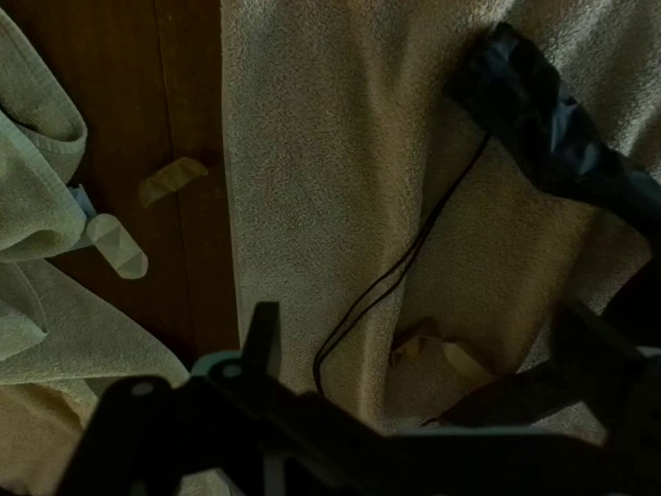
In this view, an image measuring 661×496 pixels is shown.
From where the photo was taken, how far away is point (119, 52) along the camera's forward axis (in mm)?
432

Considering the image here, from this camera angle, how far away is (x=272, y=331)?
0.456 feet

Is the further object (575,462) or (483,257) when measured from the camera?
(483,257)

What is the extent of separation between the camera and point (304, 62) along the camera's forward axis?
0.415 meters

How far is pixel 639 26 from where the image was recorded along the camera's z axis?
38.1cm

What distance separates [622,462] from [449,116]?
376 mm

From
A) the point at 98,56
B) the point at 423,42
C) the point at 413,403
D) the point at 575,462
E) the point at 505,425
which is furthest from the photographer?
the point at 413,403

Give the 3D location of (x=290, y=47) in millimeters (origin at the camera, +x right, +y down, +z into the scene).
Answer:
(-32, -163, 411)

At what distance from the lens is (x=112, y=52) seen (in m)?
0.433

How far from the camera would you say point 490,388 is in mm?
496

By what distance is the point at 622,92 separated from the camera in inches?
15.71

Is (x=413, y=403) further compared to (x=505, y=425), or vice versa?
(x=413, y=403)

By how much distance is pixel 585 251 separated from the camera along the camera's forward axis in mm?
463

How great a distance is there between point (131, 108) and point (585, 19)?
0.379 meters

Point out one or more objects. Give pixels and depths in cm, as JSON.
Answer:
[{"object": "cover", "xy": [567, 151], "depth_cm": 35.1}]

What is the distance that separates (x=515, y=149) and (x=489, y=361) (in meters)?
0.243

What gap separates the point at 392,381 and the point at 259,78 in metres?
0.336

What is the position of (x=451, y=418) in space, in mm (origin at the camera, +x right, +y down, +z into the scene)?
(127, 180, 533)
